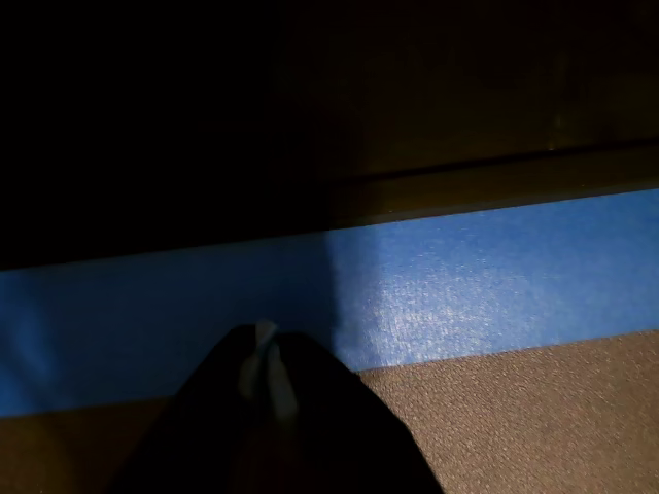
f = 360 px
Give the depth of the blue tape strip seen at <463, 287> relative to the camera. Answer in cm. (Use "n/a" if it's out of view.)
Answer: 11.2
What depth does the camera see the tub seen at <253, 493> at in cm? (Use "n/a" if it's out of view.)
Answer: n/a
